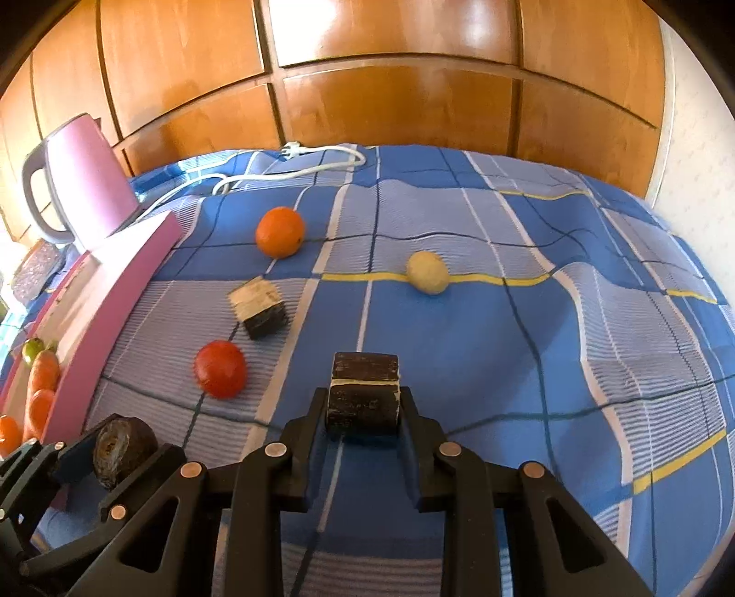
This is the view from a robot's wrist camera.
Query: Suppose the pale potato doesn't move. Would the dark cut vegetable chunk have to travel farther from the camera or closer to the camera to reach it?
[a] closer [b] farther
Result: b
Query: For the red tomato at (219, 375) to end up at the dark cut vegetable chunk, does it shift right or left?
[a] right [b] left
Result: a
Query: For the red tomato at (219, 375), the stationary target, which direction must the pale potato be moved horizontally in the image?
[a] right [b] left
Result: b
Query: Does the pale potato have a width smaller than 2.8 inches?
[a] Yes [b] No
Result: a
Query: Should the pale potato go down or up in the frame in order to reach the dark cut vegetable chunk?
[a] down [b] up
Result: a
Query: To bring the pale potato over to the red tomato at (219, 375), does the robot need to move it down or up in the image?
[a] down [b] up
Result: a
